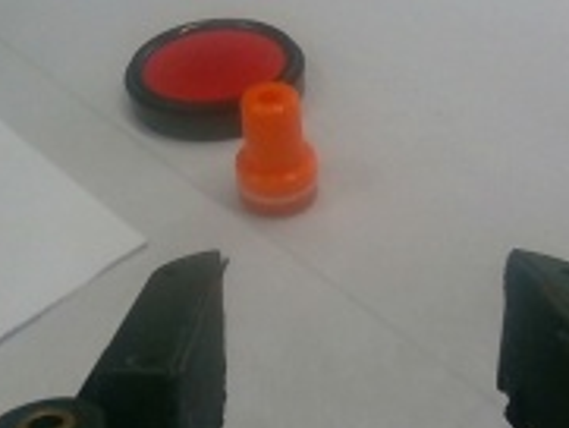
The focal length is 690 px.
For this image, is the camera closer to the point at <422, 26> or not, when compared with the point at <488, 341>?
No.
Which lies at the greater depth: the point at <33, 388> or the point at <218, 114>?
point at <218, 114>
From where the camera stands, is the point at <73, 121> or the point at <108, 256> closer?
point at <108, 256>
Range to the point at <347, 420> in centimeters?
16.5
In three-dimensional space, how far apart are the point at <108, 256> and the point at <33, 388> in centimeters?
4.9
So how far is the point at <73, 121> from the point at <488, 341> in centimeters?
17.8
